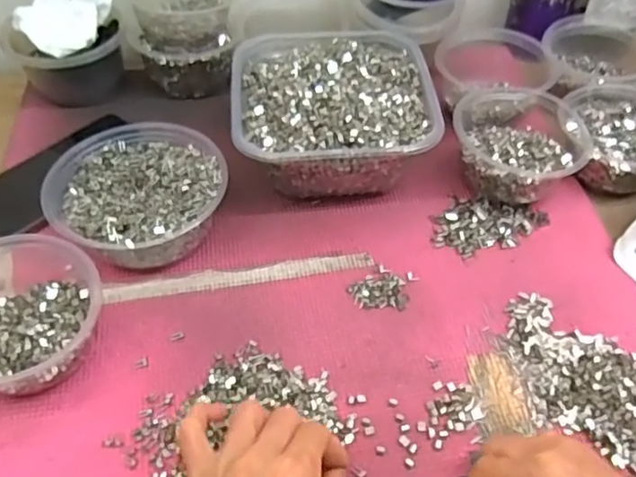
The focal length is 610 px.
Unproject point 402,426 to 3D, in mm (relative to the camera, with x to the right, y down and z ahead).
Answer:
(57, 127, 406)

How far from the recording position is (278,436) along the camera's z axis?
13.43 inches

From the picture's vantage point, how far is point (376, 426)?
1.335 ft

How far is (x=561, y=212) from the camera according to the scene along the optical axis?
52.7cm

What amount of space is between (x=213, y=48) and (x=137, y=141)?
152 mm

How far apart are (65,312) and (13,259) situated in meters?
0.101

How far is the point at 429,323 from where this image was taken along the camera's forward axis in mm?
459

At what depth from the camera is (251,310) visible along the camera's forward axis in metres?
0.472

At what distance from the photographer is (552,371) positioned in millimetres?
425

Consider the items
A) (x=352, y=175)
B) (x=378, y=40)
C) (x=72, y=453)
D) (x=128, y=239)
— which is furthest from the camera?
(x=378, y=40)

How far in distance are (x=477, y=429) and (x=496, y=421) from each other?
15 millimetres

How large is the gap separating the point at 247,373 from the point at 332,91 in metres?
0.244

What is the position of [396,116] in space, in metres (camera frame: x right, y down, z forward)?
(0.066, -0.104, 0.512)

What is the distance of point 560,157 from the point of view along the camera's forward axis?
1.670 feet

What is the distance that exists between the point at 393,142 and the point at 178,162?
0.583 feet

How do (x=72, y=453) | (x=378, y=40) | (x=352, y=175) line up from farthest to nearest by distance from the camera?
(x=378, y=40) > (x=352, y=175) > (x=72, y=453)

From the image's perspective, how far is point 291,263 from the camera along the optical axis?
1.642 feet

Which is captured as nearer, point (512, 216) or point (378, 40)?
point (512, 216)

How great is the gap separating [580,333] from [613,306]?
0.138ft

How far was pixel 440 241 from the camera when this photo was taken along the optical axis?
1.669ft

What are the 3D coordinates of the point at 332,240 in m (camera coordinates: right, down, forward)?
(0.012, 0.002, 0.513)

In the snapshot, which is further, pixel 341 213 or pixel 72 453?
pixel 341 213

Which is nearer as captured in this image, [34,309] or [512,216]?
[34,309]
